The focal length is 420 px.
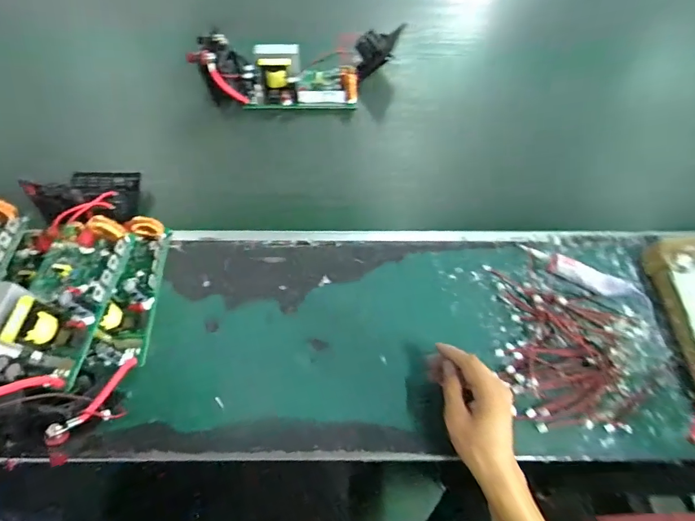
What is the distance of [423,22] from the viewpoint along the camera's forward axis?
1.333m

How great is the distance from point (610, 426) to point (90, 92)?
1.649 m

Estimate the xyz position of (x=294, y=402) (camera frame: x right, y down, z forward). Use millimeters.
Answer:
(-61, 164, 487)

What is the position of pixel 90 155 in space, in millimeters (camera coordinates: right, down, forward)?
(-892, -363, 1464)

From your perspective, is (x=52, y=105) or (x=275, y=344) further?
(x=52, y=105)

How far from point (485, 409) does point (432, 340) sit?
0.370 ft

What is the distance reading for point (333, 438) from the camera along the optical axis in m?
0.471

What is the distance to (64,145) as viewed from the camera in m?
1.419

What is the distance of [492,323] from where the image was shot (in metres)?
0.516

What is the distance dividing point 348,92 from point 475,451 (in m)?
0.567

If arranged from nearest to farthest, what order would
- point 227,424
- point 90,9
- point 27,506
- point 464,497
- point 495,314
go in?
point 227,424 → point 495,314 → point 464,497 → point 27,506 → point 90,9

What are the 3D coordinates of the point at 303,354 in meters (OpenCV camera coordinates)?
(-0.053, 0.115, 0.512)

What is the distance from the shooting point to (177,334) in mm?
515

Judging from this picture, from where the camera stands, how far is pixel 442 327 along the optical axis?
1.713 feet

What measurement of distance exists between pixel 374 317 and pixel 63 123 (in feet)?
4.608

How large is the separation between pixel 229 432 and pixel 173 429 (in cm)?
6.4

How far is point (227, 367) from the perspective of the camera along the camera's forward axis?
50.1 centimetres

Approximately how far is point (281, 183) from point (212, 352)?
1.544ft

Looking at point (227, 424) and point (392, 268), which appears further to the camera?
point (392, 268)

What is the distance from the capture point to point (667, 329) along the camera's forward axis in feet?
1.647

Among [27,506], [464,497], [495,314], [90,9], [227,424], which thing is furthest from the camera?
[90,9]

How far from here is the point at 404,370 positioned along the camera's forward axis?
49.7 centimetres
